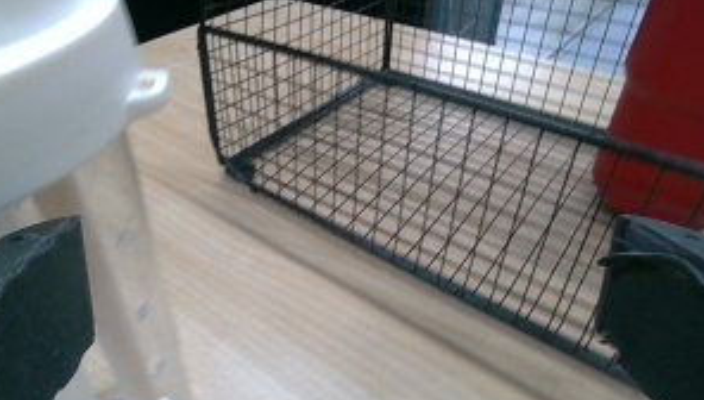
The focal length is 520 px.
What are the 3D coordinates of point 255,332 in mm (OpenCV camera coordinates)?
(-45, 62, 238)

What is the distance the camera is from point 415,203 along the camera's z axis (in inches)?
12.50

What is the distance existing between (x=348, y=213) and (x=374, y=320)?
7.9 centimetres

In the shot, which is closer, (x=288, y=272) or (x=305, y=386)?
(x=305, y=386)

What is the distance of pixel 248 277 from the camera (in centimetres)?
26.6

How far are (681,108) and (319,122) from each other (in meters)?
0.23

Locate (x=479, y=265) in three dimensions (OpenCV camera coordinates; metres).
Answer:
(0.065, 0.034, 0.278)

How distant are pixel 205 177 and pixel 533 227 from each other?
0.20 m

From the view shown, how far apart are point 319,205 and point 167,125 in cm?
16.0

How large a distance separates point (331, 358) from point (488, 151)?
0.20m

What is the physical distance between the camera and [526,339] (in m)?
0.24

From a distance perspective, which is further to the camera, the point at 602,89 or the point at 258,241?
the point at 602,89

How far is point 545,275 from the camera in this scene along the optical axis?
273 mm

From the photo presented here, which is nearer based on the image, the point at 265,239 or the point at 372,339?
the point at 372,339

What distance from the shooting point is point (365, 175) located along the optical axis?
0.34 m

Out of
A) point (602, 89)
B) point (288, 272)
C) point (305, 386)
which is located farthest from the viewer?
point (602, 89)

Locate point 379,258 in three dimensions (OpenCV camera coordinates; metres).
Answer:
(0.014, 0.031, 0.280)

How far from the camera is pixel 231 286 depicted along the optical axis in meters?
0.26

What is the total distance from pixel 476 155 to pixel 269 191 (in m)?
0.15

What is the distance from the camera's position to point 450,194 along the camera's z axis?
0.33 meters

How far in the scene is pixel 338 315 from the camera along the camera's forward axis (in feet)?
0.81

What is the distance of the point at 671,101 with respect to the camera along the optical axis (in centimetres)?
25.5

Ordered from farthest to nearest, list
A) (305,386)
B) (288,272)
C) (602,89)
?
(602,89) > (288,272) > (305,386)
